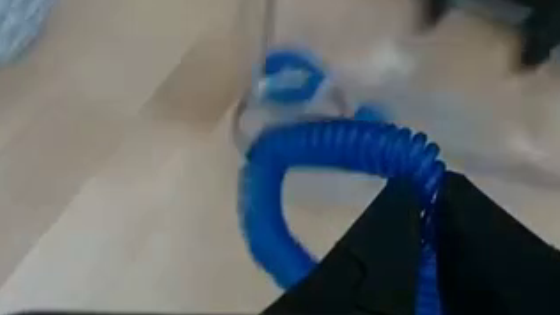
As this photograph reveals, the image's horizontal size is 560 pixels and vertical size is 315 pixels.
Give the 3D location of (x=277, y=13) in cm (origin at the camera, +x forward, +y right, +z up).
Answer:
(48.5, -0.2, 12.3)

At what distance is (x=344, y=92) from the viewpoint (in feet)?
1.507

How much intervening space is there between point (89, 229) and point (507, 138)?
352 mm

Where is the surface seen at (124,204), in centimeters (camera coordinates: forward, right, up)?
(35.4, -8.9, -2.7)

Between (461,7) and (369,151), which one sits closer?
(369,151)

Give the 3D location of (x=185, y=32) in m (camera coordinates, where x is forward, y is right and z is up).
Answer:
(0.440, -0.071, 0.095)

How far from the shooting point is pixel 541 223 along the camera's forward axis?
17.89 inches

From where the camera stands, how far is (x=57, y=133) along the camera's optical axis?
0.364 m

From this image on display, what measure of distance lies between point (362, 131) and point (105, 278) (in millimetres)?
249

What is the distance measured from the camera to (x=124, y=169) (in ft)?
1.199

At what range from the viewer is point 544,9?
0.176 meters

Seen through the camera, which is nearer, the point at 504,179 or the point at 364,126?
the point at 364,126

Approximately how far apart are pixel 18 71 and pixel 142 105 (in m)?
0.076

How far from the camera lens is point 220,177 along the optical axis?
383mm

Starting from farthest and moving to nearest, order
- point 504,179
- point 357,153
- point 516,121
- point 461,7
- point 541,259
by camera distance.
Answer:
point 461,7
point 516,121
point 504,179
point 357,153
point 541,259

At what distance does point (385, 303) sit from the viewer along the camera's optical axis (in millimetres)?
62

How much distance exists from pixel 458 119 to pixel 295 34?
0.524ft

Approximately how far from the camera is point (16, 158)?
0.348 metres

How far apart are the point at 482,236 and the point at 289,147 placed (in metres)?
0.054

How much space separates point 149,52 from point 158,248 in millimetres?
149

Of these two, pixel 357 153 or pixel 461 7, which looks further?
pixel 461 7

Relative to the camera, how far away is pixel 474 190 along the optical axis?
0.095 metres

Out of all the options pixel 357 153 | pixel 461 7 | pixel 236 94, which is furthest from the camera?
pixel 461 7
